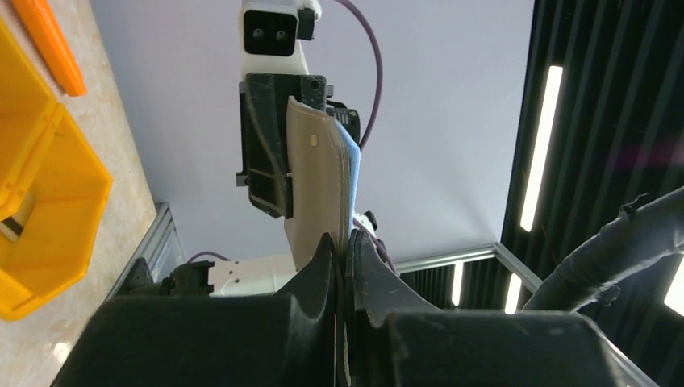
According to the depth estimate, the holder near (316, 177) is 15.0 cm from the camera.
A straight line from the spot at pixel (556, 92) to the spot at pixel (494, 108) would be 167.3 cm long.
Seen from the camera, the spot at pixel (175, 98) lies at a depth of 74.3 cm.
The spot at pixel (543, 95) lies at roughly 233.8 cm from the camera.
